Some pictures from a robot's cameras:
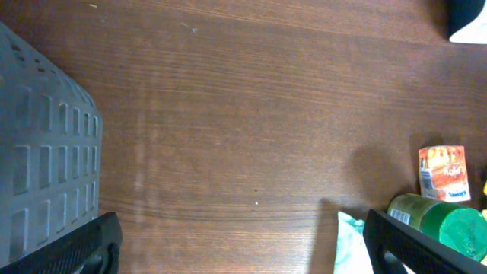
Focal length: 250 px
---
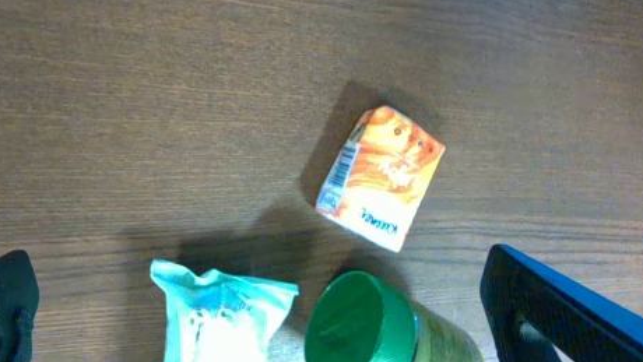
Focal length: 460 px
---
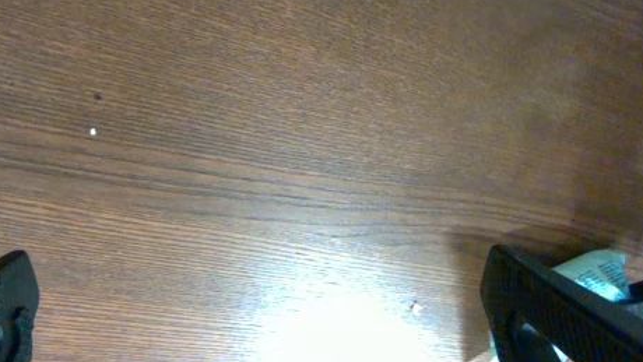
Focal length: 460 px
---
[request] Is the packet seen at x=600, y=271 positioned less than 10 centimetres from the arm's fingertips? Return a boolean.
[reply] false
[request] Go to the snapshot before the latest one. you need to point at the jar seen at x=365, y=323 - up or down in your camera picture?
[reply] down
